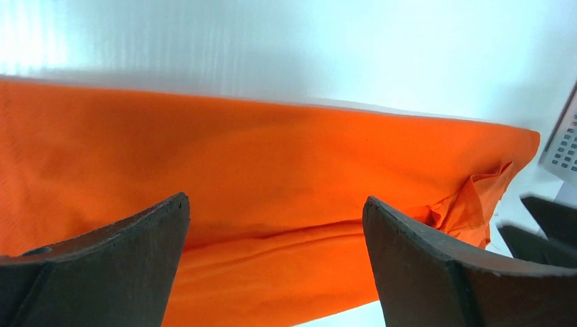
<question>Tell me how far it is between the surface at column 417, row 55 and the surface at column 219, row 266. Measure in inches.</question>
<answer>9.2 inches.</answer>
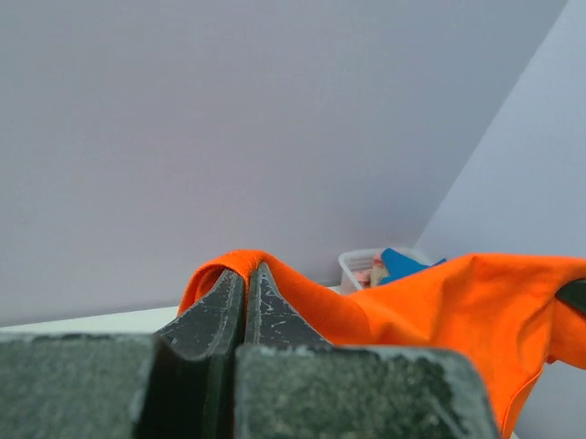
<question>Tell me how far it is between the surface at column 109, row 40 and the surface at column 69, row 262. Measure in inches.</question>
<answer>14.7 inches.</answer>
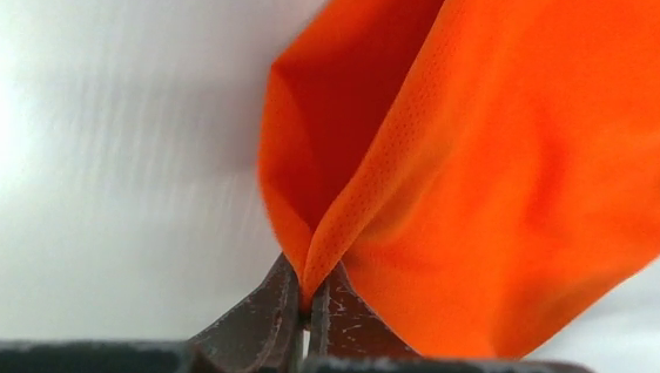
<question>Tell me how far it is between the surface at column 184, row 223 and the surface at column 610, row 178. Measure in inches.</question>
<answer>7.6 inches.</answer>
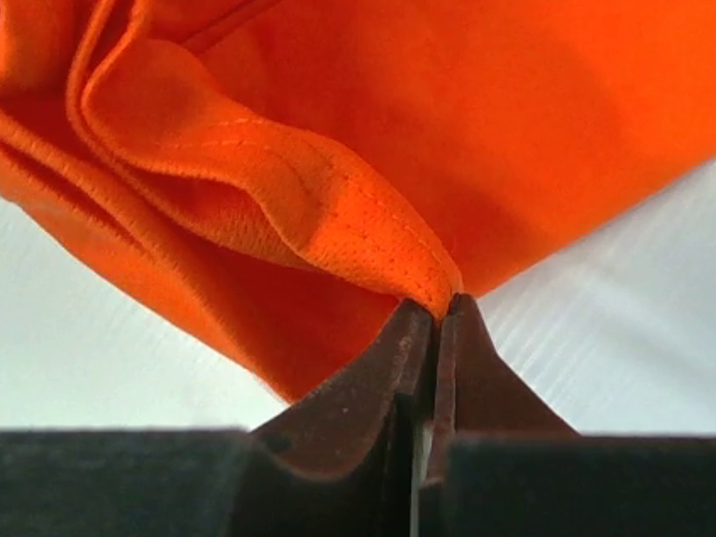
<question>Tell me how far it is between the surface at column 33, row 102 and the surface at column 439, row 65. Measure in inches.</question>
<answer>4.3 inches.</answer>
